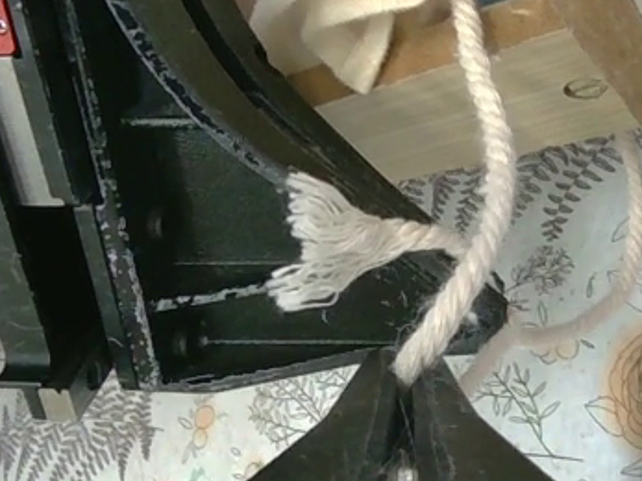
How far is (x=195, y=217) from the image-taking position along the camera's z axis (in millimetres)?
173

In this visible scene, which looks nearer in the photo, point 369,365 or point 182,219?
point 369,365

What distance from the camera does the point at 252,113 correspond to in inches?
6.48

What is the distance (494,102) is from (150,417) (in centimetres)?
29.2

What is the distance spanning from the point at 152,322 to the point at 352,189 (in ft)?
0.166

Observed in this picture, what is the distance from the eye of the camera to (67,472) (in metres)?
0.427

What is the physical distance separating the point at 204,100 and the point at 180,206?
2.8 centimetres

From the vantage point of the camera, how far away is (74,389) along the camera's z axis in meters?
0.166

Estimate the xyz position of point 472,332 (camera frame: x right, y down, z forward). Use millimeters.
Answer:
(35, 21, 183)

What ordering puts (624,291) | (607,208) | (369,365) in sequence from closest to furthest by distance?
(369,365)
(624,291)
(607,208)

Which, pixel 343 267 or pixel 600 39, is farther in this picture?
pixel 343 267

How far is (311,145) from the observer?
17.5cm

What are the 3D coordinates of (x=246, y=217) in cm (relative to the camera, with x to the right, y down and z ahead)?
(-1.5, -0.5, 17.1)

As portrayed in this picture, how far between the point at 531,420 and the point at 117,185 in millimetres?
171

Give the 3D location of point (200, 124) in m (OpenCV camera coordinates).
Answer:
(-0.023, -0.022, 0.160)

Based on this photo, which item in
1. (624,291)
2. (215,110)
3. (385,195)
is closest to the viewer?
(215,110)

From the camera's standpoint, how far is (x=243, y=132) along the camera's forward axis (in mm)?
157

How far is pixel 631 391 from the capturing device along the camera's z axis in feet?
0.811

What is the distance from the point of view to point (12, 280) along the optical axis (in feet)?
0.523

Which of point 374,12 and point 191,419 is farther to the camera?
point 191,419

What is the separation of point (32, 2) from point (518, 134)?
4.59 inches

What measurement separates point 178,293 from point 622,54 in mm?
101

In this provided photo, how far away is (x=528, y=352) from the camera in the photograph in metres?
0.276
